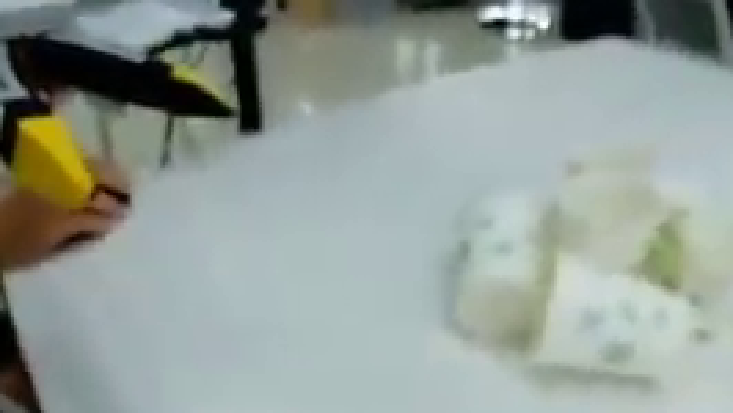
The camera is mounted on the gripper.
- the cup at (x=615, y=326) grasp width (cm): 6
